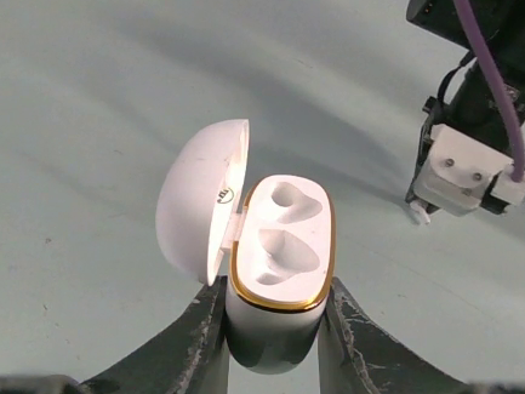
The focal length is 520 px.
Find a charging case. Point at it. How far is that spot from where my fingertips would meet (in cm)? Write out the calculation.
Where the fingertips would meet: at (279, 289), depth ≈ 14.9 cm
Charging case: at (275, 233), depth ≈ 12.1 cm
Forward = object depth - fingertip depth = 12.1 - 14.9 = -2.8 cm
Right of the fingertips ≈ 0.0 cm
Down from the fingertips ≈ -1.6 cm
Distance = √(forward² + right² + down²) = √((-2.8)² + 0.0² + (-1.6)²) = 3.2 cm
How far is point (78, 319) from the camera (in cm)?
38.0
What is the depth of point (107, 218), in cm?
43.0
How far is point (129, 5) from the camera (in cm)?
58.1
